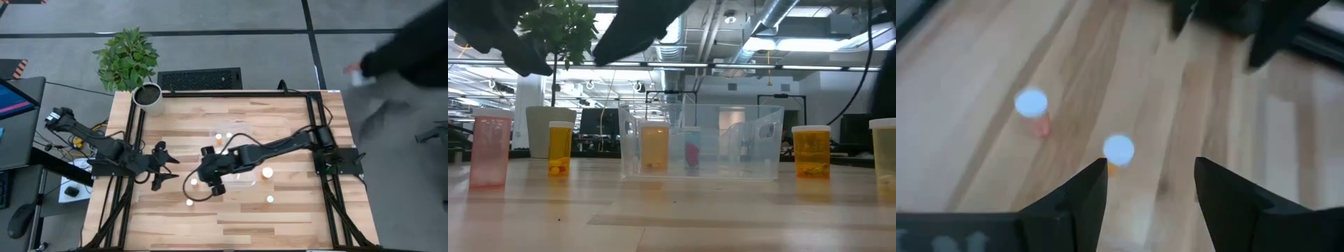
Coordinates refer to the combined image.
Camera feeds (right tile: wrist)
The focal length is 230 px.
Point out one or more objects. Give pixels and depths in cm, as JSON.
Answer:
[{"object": "orange bottle", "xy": [1119, 151], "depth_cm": 18.9}]

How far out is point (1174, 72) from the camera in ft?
1.025

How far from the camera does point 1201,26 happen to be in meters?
0.358

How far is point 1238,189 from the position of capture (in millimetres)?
70

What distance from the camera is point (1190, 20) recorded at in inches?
14.11

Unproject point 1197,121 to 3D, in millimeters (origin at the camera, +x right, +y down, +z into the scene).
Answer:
(97, -7, 289)

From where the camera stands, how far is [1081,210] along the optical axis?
0.237 feet

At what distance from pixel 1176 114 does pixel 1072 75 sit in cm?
13.8

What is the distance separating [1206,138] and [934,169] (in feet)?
0.962

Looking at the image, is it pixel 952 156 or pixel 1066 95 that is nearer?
pixel 952 156

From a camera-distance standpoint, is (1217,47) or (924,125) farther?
(1217,47)

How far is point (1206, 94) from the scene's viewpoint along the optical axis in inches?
12.16

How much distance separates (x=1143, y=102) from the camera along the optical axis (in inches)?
11.16

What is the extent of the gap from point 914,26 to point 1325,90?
0.579 m

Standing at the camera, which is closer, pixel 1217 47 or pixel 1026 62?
pixel 1026 62

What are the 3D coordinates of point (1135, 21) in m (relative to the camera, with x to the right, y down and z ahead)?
(0.022, -0.157, 0.335)

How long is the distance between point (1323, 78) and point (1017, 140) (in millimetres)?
468

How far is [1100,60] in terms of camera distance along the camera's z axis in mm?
295
